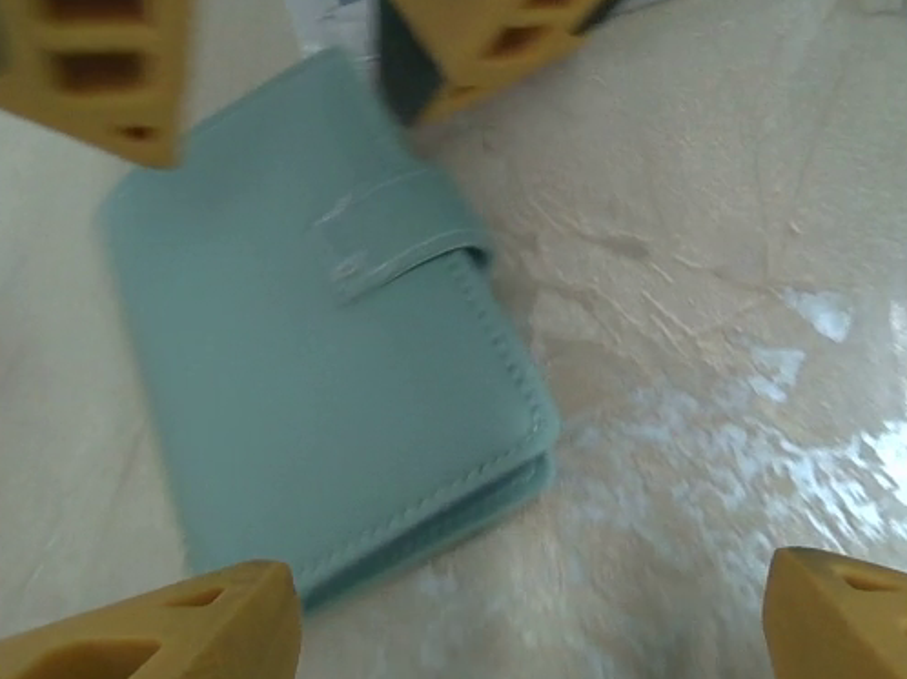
The range from the camera to the flat teal stitched wallet located at column 328, row 385 is 13.2 cm.
Horizontally, the flat teal stitched wallet located at column 328, row 385 is offset from the gripper to the left.
